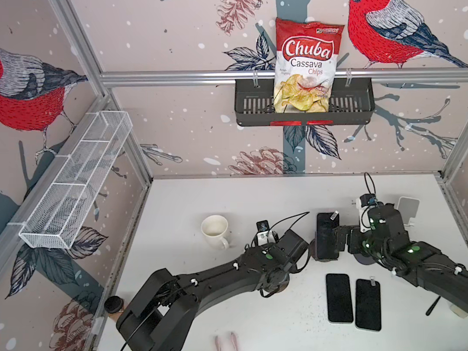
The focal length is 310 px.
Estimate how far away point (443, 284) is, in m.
0.550
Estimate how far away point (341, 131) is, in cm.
114.3
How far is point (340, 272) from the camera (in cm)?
95.8
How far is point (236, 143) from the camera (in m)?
1.173
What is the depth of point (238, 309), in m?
0.887
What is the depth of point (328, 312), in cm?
88.6
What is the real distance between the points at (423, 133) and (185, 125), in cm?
85.9
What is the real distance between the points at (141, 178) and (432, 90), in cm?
109.8
